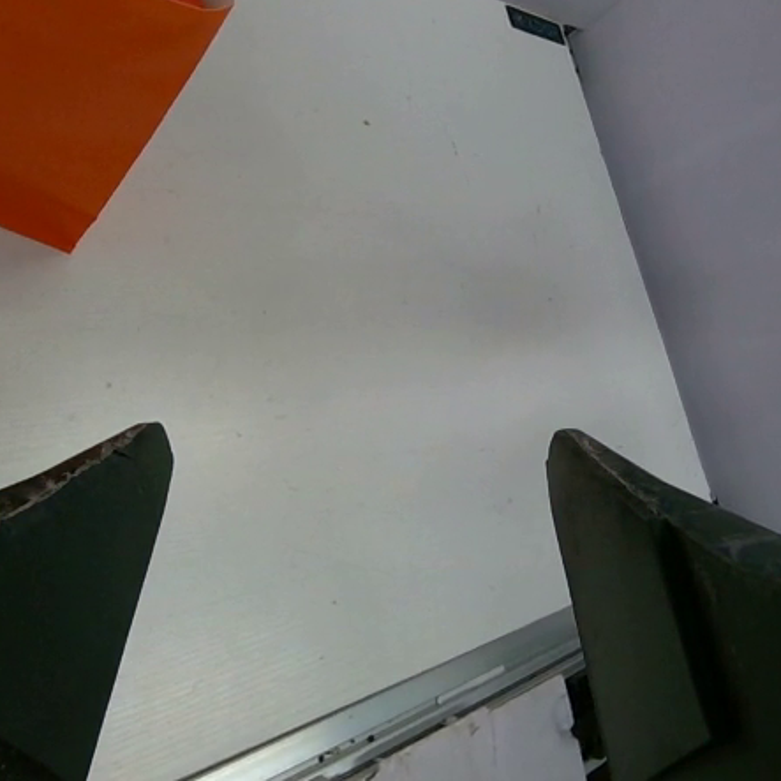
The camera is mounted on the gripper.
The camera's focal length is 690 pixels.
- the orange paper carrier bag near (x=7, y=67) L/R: left
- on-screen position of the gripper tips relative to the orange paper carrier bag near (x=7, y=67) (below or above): below
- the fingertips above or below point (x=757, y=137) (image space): below
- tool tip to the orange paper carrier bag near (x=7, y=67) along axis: 8.0 inches
